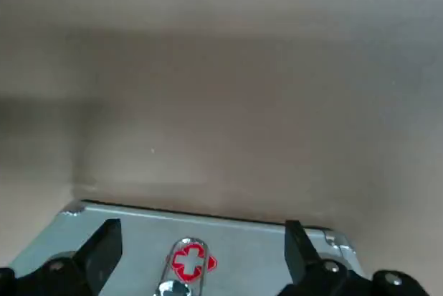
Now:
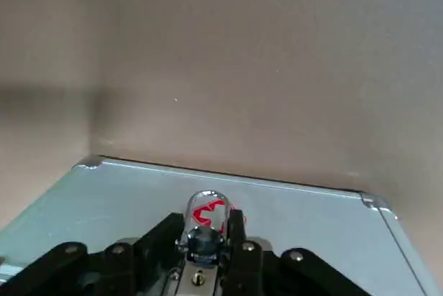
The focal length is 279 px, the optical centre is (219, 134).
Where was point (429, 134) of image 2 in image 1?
[382, 177]
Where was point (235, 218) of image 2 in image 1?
on the gripper
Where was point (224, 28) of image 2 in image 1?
[195, 88]
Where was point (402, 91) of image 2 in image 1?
[356, 141]
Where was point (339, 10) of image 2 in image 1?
[296, 74]
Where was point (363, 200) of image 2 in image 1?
[326, 238]
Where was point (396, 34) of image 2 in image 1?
[346, 94]
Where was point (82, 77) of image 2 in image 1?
[65, 130]
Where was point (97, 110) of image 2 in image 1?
[80, 159]
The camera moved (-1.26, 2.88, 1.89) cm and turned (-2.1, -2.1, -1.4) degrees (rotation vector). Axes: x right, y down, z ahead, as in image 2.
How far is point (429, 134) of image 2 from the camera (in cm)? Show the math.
Same point in image 1: (382, 177)
Lens distortion: small
With the camera's turn undone = (382, 177) rotated by (2.1, 2.1, 1.4) degrees = (394, 172)
Parallax in y = 172 - 134 = 38 px
Pixels from centre = 172 - 134 = 38 px
Depth = (focal length * move down - pixels from centre * move ahead) / parallax = (279 * 2.88 - 38 * 1.89) / 38 = (803.52 - 71.82) / 38 = 731.7 / 38 = 19.3 cm
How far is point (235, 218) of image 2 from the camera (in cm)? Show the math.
Same point in image 1: it moves with the camera, so can't triangulate
Depth by eye: about 13.8 cm
